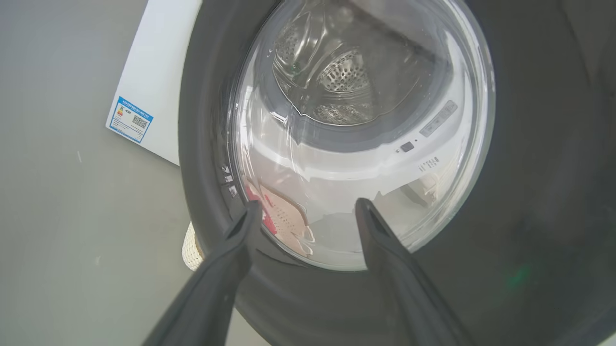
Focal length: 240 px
closer one? pixel (58,240) / the blue label near (131,119)
pixel (58,240)
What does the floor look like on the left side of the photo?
plain, smooth and grey
Looking at this photo, what's the depth of pixel (43,242), in mm? Roughly is fine.
383
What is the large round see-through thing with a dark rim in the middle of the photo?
a washing machine door
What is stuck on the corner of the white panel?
a blue and white label
